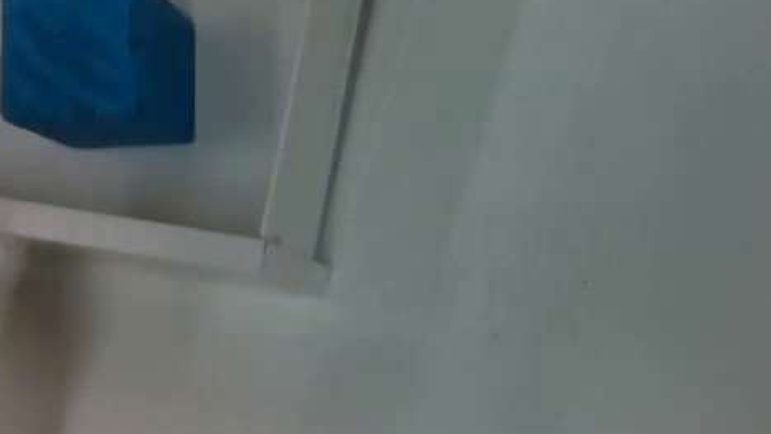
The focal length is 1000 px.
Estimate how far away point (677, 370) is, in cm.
37.0
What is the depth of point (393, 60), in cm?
41.2
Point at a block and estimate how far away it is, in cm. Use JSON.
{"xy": [94, 61], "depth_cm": 35.4}
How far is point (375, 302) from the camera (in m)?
0.387
